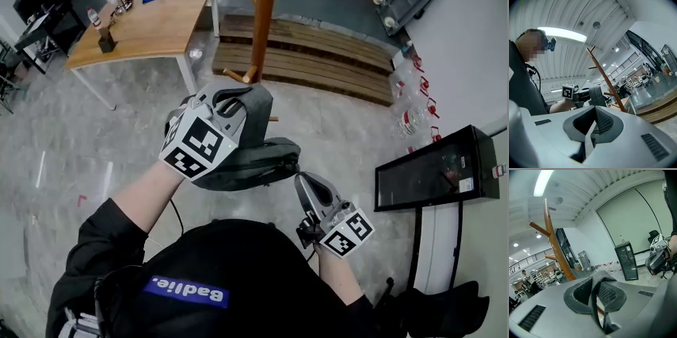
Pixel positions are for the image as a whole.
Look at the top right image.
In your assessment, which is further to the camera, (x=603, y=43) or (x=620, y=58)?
(x=620, y=58)

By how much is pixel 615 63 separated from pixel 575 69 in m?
5.331

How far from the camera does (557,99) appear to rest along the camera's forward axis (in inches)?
170.76

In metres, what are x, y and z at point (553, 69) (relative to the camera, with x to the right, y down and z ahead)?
(-1.697, -0.617, 1.762)

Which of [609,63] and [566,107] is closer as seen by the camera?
[566,107]

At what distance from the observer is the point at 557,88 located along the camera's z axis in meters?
3.268

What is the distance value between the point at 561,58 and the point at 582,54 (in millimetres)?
829

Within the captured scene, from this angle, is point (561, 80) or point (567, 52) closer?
point (567, 52)

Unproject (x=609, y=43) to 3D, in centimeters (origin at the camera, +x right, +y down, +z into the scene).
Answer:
(62.8, -163.8, 157.9)

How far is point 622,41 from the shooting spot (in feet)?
11.306

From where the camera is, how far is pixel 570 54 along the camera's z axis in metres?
1.601

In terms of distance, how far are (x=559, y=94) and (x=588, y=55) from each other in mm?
3998

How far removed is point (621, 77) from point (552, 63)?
6.291 m

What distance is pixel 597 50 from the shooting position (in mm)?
1785

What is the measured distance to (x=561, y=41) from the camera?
3.105 ft

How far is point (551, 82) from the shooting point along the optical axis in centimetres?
213.9

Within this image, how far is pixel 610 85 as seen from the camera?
37.2cm
